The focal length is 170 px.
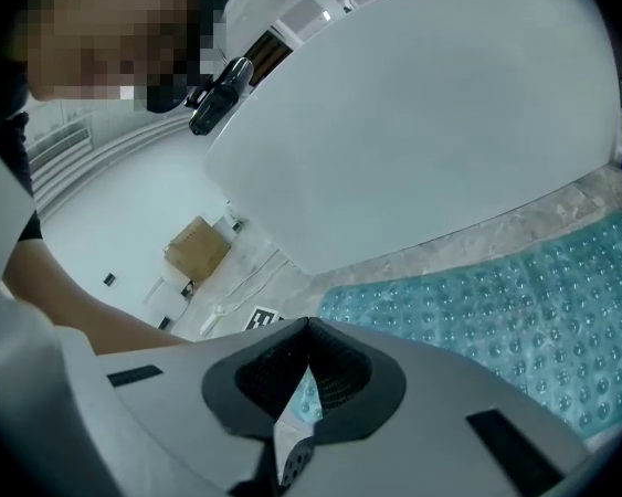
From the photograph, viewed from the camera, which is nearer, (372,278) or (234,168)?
(234,168)

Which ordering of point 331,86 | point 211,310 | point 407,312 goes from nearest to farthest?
point 331,86, point 407,312, point 211,310

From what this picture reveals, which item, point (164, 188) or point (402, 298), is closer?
point (402, 298)

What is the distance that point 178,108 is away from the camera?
2.170 m

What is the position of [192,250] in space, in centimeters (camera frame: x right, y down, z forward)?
(-152.0, 3.8, 189.3)

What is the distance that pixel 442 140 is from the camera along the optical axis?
9.78 inches

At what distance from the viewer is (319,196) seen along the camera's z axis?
422mm

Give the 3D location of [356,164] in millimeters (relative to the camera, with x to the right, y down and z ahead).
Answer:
(101, -188, 339)

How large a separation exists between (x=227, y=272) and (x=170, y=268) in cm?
149.4

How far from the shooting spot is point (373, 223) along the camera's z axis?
1.449 ft

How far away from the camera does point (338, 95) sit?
0.245 m

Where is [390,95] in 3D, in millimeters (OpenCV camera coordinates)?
(149, -284, 222)

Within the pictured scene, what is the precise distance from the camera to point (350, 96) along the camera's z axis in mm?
242

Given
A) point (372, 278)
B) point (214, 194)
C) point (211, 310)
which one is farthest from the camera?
point (214, 194)

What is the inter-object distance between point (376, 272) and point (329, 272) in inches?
7.53

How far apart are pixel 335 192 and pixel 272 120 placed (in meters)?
0.227

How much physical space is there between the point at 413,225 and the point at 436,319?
0.246m

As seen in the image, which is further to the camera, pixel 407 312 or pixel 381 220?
pixel 381 220

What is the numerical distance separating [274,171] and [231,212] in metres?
3.205

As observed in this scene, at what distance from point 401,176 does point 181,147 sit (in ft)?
13.638

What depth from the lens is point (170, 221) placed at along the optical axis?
231.4 cm

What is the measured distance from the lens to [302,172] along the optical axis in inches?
15.17

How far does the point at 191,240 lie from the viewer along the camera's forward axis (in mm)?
1877
